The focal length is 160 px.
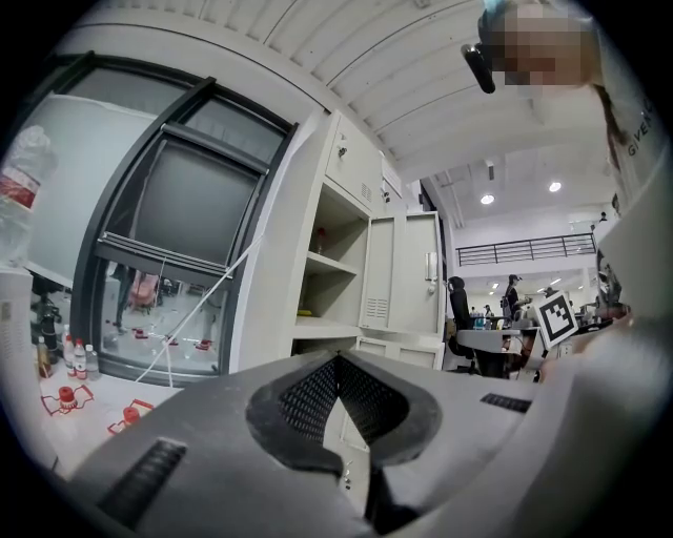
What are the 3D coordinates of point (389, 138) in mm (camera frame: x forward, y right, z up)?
(1559, 638, 1592)

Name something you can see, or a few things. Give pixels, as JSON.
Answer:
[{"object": "shelves", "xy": [324, 267]}]

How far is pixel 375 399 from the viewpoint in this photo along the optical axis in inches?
2.64

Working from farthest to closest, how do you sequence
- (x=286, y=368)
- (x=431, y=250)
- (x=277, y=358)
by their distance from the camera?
(x=431, y=250), (x=277, y=358), (x=286, y=368)

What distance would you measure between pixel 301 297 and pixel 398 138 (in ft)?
6.859

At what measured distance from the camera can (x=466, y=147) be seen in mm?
1203

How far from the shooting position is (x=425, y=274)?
1.561 feet

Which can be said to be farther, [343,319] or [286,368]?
[343,319]

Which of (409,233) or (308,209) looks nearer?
(308,209)

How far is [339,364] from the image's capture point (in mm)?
100

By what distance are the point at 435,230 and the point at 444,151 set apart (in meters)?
1.756

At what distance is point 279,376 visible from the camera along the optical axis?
6.9 cm

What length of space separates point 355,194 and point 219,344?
3.766ft

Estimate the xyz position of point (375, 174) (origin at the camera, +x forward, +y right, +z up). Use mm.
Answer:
(693, 188, 456)

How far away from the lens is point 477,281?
16.310 ft

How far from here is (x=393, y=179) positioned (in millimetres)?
833

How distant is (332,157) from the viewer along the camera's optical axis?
499 millimetres

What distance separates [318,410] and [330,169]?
588 millimetres
